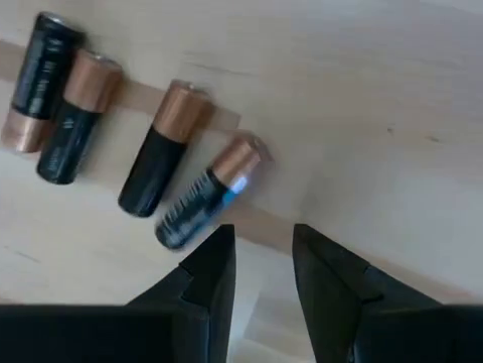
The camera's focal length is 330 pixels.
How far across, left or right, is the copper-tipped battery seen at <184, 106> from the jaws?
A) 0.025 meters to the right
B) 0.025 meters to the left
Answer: B) 0.025 meters to the left
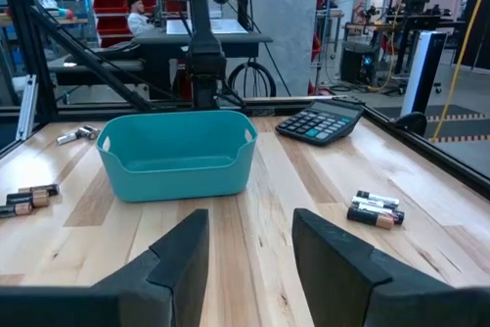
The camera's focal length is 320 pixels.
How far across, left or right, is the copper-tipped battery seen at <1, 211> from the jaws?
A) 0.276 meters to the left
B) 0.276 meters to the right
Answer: A) 0.276 meters to the left
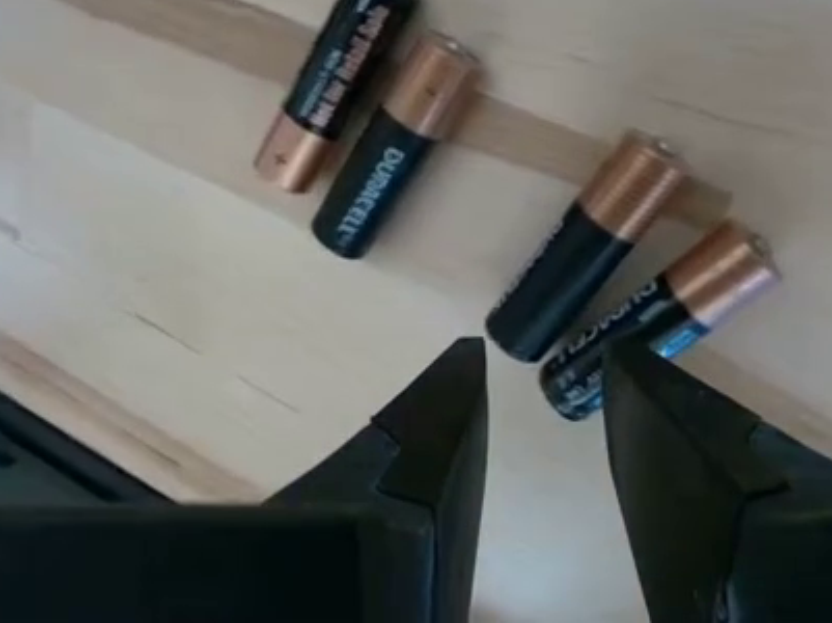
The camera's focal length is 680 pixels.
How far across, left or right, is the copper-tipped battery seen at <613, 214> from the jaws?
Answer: 0.014 meters to the right
